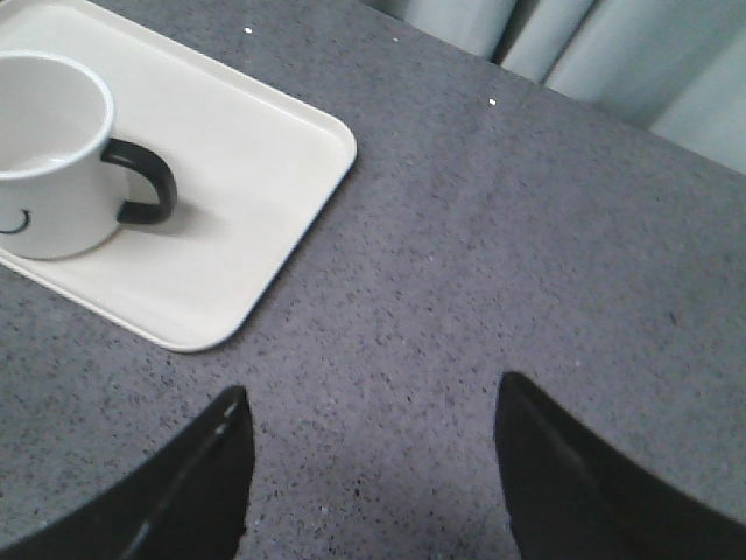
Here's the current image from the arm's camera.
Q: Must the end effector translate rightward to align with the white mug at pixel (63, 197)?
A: No
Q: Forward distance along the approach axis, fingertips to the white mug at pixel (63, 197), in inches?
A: 8 inches
